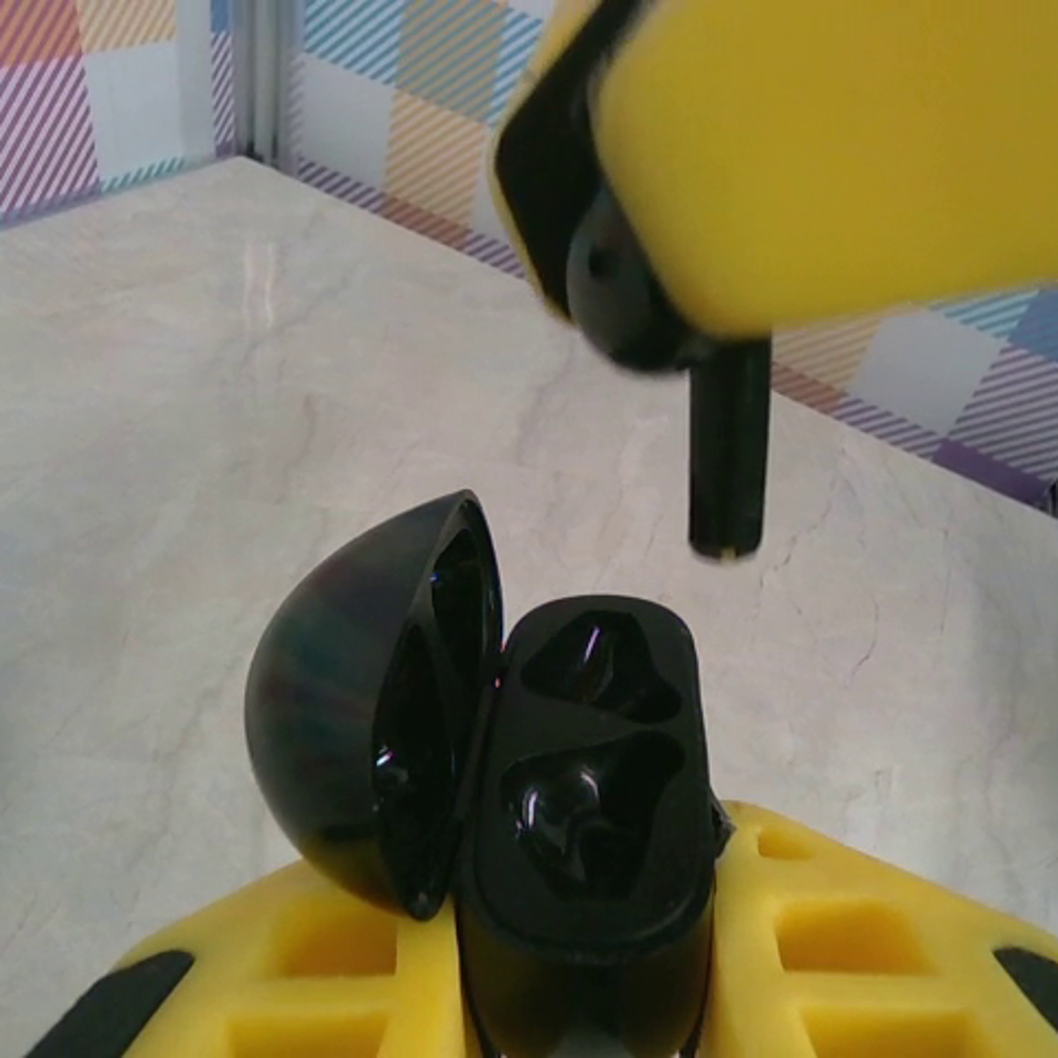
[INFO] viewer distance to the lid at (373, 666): 64 mm
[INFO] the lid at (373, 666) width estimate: 21 mm
